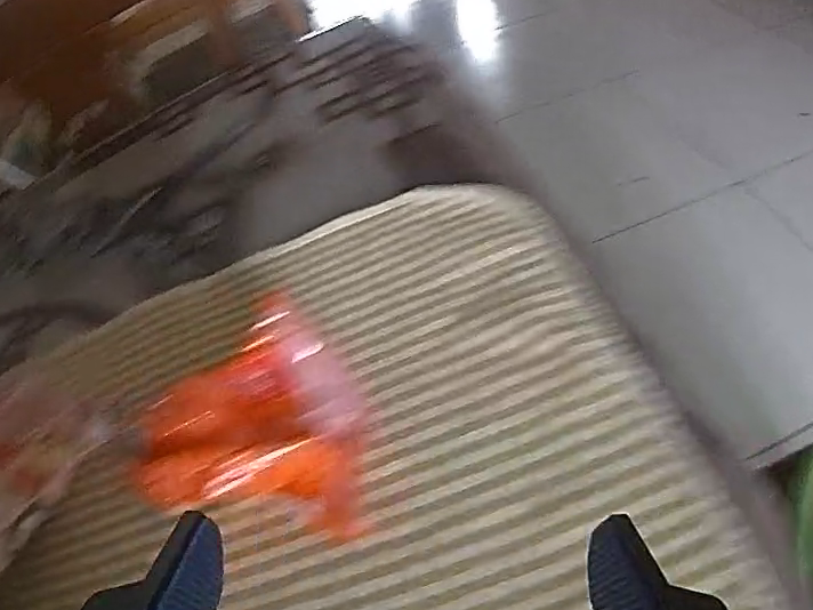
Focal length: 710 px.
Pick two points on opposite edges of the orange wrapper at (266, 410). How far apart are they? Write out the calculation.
Physical size: about 9.1 cm
Opposite edges: (163, 394), (367, 426)
Apparent size = sqrt((367 - 163)^2 + (426 - 394)^2) = 206 px
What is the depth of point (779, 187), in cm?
136.1
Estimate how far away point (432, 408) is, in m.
0.32
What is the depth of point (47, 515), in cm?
34.7
